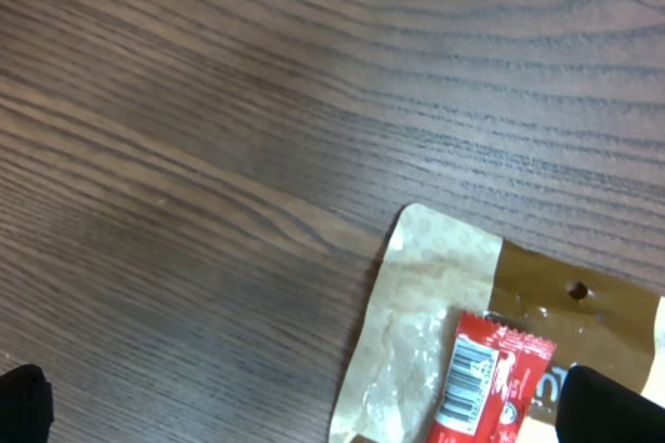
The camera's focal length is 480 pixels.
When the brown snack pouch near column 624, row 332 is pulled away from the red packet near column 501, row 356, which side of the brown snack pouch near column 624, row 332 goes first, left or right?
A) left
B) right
B
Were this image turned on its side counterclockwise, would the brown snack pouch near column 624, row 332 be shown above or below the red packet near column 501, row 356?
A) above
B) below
A
